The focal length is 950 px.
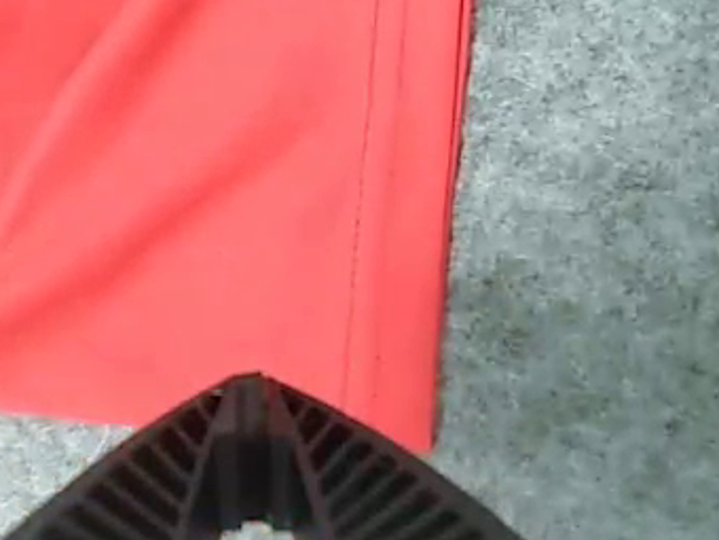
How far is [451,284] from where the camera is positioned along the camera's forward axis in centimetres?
18.8

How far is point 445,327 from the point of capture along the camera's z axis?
188mm

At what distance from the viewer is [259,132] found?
0.617ft

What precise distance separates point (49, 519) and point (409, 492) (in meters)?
0.037

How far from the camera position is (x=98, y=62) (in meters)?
0.189

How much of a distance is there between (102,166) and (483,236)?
3.03 inches

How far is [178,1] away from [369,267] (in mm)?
65

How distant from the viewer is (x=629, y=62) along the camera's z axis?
188mm

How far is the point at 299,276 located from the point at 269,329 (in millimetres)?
12

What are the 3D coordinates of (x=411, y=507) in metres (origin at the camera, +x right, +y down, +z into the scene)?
(0.005, 0.025, 0.102)

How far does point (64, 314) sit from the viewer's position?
7.37 inches

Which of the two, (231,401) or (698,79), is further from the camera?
(698,79)

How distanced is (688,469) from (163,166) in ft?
0.384

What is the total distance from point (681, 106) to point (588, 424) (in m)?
0.064

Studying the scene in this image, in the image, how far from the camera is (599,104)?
18.8 cm

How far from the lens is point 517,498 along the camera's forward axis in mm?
186

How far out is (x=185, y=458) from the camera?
11.4 centimetres

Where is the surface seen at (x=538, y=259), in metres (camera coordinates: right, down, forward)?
(0.035, -0.002, 0.188)

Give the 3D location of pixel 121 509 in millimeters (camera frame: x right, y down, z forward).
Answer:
(-25, 25, 101)

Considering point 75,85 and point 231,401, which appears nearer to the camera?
point 231,401
